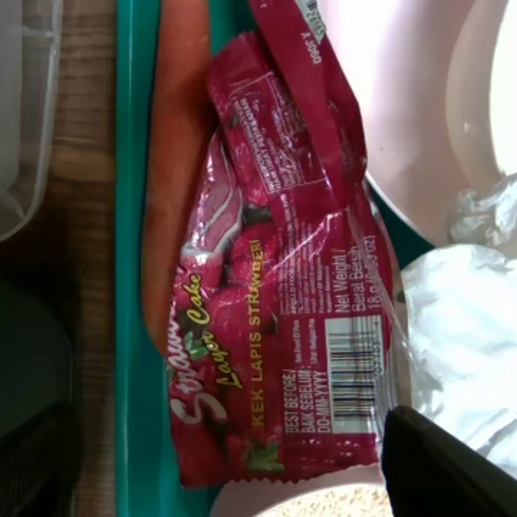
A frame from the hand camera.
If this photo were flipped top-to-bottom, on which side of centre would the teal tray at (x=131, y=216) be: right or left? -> Left
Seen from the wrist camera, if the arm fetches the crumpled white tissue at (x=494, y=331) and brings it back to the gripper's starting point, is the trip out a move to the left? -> No
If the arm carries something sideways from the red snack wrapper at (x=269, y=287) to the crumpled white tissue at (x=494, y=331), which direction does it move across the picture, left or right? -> Right
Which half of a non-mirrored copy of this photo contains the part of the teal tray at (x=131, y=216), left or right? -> Left
